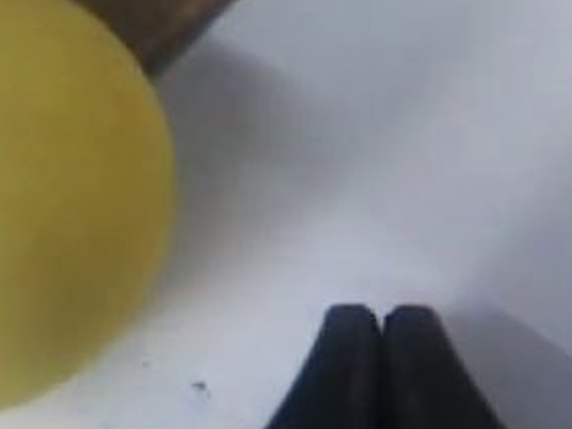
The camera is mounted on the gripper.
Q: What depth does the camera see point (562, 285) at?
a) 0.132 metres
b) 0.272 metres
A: a
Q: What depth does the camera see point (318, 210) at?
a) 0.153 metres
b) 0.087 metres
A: a
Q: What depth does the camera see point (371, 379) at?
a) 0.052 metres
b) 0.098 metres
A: b
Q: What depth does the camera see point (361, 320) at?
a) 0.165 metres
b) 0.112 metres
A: b
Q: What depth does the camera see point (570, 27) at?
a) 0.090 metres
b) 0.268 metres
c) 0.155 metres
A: c
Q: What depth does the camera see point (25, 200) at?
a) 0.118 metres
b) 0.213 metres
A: a
